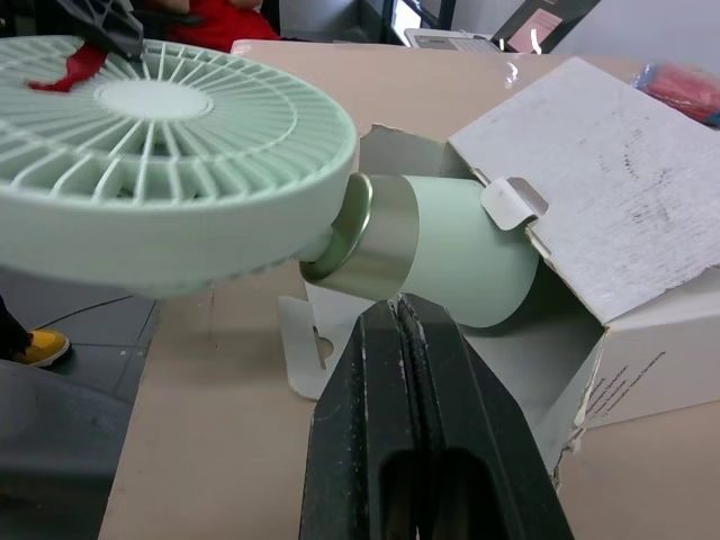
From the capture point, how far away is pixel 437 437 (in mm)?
59

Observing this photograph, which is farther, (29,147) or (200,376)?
(200,376)

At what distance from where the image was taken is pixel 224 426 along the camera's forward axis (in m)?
0.201

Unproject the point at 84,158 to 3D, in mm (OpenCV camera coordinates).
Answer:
(-71, -30, 113)

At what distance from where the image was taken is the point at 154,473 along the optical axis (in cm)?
18.4

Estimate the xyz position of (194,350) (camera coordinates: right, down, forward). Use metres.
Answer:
(-0.088, 0.040, 0.230)

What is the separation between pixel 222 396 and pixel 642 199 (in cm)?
20.2

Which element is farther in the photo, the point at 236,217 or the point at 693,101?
the point at 693,101

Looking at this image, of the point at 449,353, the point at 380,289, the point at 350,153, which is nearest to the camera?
the point at 449,353

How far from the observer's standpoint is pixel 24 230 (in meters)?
0.102

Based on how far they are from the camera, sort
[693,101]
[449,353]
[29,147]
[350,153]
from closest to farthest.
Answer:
[449,353], [29,147], [350,153], [693,101]

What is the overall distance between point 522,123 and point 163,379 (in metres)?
0.224

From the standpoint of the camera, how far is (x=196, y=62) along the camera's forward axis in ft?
0.633

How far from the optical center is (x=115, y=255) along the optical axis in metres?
0.109

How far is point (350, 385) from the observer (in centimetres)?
6.8

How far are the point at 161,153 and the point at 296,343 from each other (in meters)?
0.127

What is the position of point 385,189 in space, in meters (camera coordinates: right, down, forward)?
(0.010, -0.037, 0.199)

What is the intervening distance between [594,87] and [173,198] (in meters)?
0.210

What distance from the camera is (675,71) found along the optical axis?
24.57 inches

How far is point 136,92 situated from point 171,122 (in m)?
0.026

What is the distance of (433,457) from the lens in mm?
59

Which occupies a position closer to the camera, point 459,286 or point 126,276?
point 126,276

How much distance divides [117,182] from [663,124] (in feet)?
0.690
